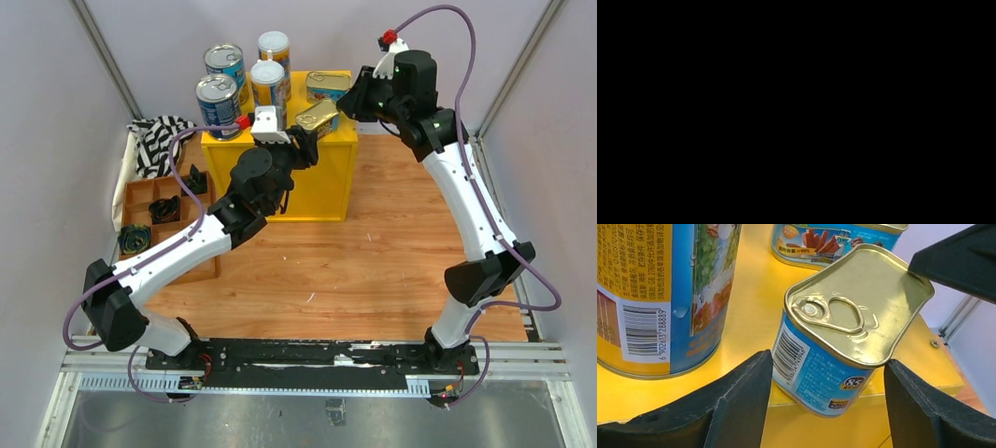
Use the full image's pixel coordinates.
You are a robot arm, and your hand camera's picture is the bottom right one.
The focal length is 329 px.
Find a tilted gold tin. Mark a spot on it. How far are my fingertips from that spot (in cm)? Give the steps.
Where the fingertips would meet: pixel (827, 363), depth ≈ 14.9 cm
Tilted gold tin: pixel (845, 324), depth ≈ 14.6 cm
Forward = object depth - fingertip depth = 14.6 - 14.9 = -0.3 cm
Right of the fingertips ≈ 0.8 cm
Down from the fingertips ≈ -1.8 cm
Straight-line distance = sqrt(forward^2 + right^2 + down^2) = sqrt((-0.3)^2 + 0.8^2 + (-1.8)^2) = 2.0 cm
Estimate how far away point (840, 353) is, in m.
0.13
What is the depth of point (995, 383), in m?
0.78
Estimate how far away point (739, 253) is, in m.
0.24
